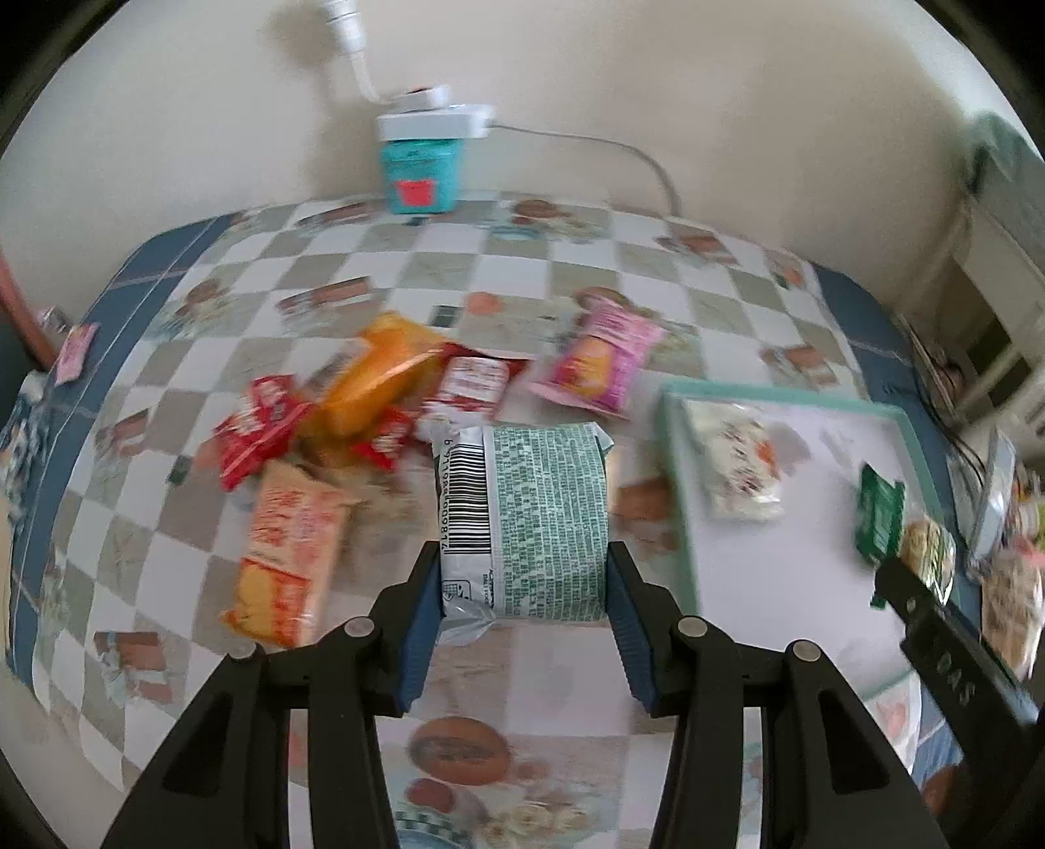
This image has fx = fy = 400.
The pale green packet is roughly 0.05 m across.
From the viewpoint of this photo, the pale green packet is 0.11 m away.
